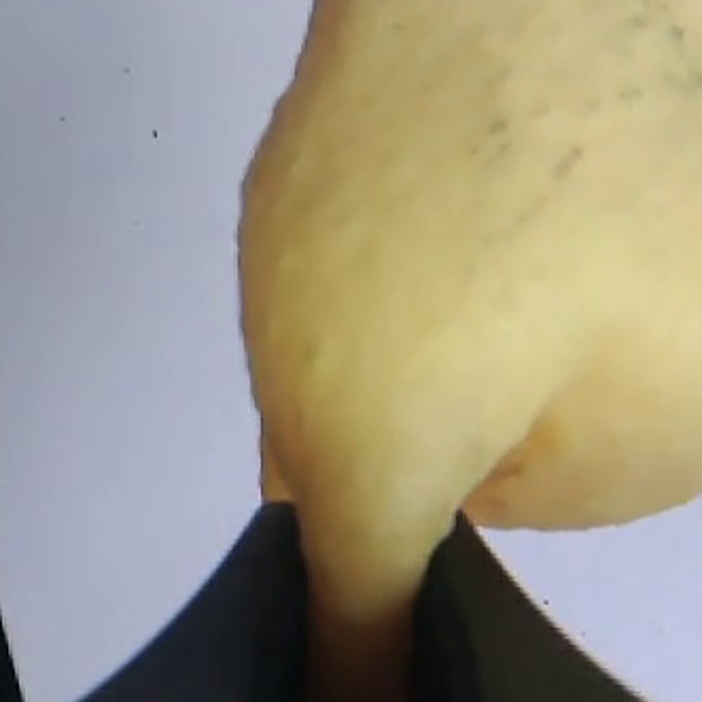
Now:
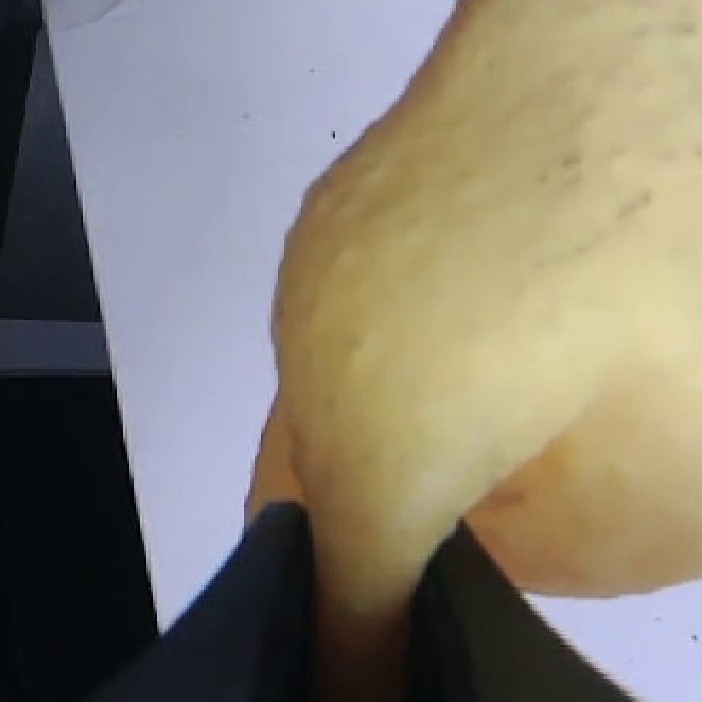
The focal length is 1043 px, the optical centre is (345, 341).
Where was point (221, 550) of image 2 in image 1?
[72, 568]
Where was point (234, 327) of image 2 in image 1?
[67, 338]
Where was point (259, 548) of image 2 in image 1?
on the gripper
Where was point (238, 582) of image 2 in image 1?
on the gripper
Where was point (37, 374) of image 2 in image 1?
out of view
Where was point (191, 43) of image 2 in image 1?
out of view
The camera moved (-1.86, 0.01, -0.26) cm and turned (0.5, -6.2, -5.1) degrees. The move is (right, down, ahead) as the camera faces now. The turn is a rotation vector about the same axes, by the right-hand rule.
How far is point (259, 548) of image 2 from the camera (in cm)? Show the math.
In image 1: it moves with the camera, so can't triangulate
Depth ≈ 10.2 cm
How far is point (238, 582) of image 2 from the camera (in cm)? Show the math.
In image 1: it moves with the camera, so can't triangulate
Depth ≈ 9.5 cm
